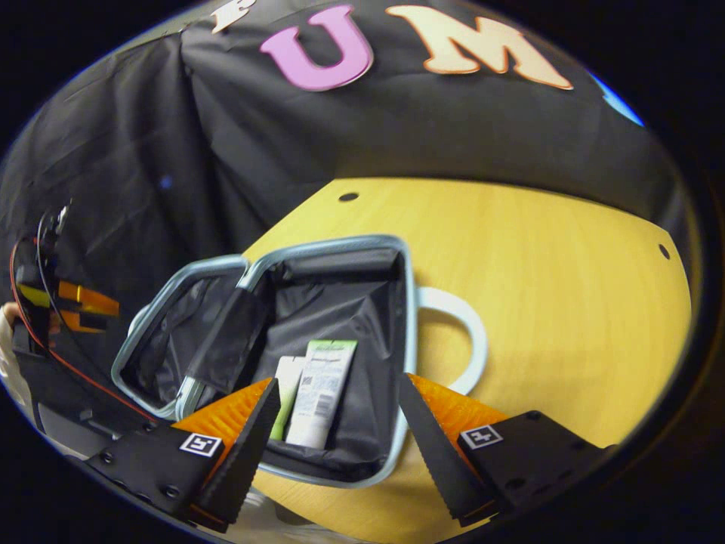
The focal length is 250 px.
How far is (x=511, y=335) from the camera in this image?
0.256m

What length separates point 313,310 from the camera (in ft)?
1.075

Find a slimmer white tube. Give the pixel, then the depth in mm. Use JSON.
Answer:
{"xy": [285, 393], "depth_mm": 231}

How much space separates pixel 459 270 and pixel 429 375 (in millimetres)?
190

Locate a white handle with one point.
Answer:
(467, 340)

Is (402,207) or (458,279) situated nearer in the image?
(458,279)

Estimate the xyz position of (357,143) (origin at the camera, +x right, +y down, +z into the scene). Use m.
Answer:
(-0.004, -0.408, 0.601)

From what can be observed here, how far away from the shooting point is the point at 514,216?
435mm

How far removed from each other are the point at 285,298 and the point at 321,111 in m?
0.587

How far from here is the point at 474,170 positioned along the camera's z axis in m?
0.531

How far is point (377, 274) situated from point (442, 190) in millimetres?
390

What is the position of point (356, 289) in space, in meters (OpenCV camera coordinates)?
(-0.009, 0.028, 0.343)

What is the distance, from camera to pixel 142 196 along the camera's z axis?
52.1cm

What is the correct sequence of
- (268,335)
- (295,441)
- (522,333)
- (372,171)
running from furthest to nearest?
1. (372,171)
2. (268,335)
3. (522,333)
4. (295,441)

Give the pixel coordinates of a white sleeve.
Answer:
(3,347)

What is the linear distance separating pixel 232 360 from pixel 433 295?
0.801 feet

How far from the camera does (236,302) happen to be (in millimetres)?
279

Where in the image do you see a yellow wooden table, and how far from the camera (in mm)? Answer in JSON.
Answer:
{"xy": [531, 287], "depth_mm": 300}

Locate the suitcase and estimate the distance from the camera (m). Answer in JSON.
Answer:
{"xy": [336, 261], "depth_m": 0.342}

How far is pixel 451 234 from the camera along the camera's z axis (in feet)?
1.415

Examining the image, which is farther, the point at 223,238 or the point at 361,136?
the point at 223,238

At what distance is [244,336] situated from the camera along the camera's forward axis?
264mm
